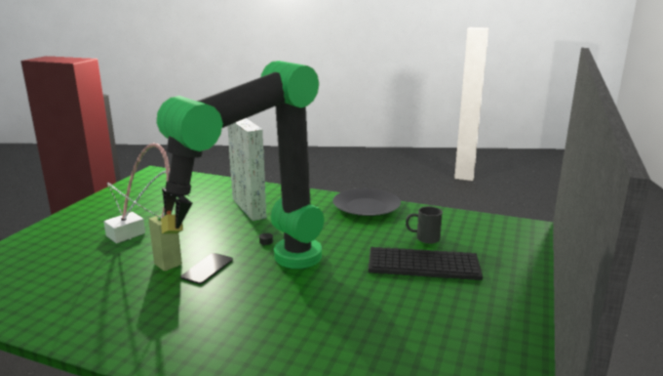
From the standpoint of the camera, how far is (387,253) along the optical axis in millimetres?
1574

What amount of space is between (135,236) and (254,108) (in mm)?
688

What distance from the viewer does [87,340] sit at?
1.22 metres

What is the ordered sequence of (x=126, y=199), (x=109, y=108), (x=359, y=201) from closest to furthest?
(x=126, y=199) → (x=359, y=201) → (x=109, y=108)

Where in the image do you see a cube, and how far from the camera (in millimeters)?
[170,225], 1233 millimeters

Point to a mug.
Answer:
(427,224)

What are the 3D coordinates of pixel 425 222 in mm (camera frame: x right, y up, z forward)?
(278, -101, 1647)

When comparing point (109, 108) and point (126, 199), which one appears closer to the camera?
point (126, 199)

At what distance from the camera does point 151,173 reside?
2.23 meters

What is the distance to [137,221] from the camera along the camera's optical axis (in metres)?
1.69

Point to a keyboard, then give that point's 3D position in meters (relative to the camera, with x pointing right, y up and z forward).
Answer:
(424,263), at (0.255, -0.206, 1.527)

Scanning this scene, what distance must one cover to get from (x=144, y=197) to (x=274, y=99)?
904mm

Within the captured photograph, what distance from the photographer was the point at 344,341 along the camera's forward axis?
1.23 meters

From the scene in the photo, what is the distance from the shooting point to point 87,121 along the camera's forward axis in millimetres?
2400

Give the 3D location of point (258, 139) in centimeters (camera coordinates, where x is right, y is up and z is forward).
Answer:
(-23.0, 15.4, 172.1)

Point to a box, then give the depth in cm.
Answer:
(248, 168), 175.5 cm

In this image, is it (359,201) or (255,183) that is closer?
(255,183)

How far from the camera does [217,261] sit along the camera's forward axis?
1542 mm

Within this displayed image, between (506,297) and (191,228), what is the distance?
38.15 inches

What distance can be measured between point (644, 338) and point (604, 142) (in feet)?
6.06

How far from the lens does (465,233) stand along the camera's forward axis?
1.73 meters
